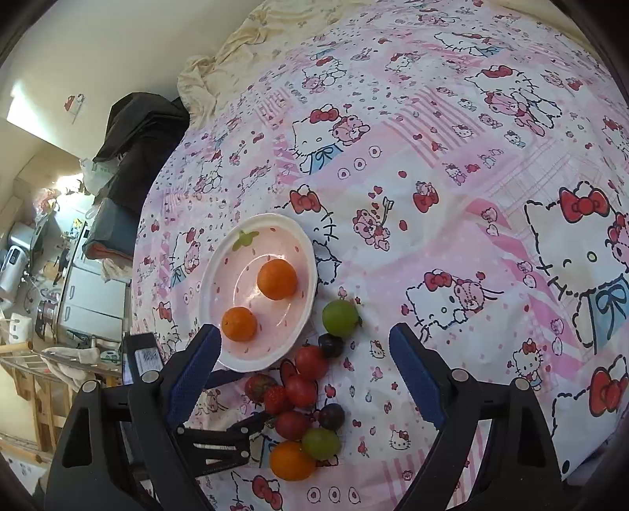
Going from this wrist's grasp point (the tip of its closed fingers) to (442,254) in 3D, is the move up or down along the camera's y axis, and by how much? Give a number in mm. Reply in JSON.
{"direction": "up", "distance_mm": 43}

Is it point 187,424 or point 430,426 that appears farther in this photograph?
point 187,424

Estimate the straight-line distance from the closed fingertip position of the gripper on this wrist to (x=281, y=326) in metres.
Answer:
0.149

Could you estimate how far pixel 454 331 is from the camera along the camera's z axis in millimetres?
146

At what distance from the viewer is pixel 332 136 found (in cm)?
29.4

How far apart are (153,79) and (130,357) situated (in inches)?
61.91

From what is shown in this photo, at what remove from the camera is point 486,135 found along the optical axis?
0.531 feet

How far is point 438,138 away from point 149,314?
0.556 meters

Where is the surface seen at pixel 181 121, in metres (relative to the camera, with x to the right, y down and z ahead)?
(-0.607, -0.691, 0.940)

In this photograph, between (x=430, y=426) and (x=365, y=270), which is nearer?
(x=430, y=426)

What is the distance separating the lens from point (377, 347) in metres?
0.192

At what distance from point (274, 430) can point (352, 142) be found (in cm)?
33.8

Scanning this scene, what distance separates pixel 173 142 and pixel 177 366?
121.6 centimetres

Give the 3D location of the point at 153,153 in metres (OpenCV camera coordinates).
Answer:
(-0.663, -0.473, 0.836)

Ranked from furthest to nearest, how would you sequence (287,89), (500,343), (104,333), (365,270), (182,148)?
(104,333) → (182,148) → (287,89) → (365,270) → (500,343)

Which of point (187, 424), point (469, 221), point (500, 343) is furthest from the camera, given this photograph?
point (187, 424)

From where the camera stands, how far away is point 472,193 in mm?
166

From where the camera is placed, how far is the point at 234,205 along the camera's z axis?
0.383 m

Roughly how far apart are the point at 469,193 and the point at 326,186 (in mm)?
158

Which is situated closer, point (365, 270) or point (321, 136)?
point (365, 270)

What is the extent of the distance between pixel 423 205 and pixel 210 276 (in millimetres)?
299

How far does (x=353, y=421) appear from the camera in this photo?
175 mm

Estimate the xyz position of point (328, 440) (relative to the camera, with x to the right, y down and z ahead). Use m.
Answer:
(0.020, 0.150, 0.162)

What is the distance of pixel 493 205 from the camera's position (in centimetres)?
15.3

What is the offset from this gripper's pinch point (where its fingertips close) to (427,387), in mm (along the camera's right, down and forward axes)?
(43, 9, -59)

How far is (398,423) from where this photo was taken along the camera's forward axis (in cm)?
14.6

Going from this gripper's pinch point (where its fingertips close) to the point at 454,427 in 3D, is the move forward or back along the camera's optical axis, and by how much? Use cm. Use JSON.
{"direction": "back", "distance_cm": 8.2}
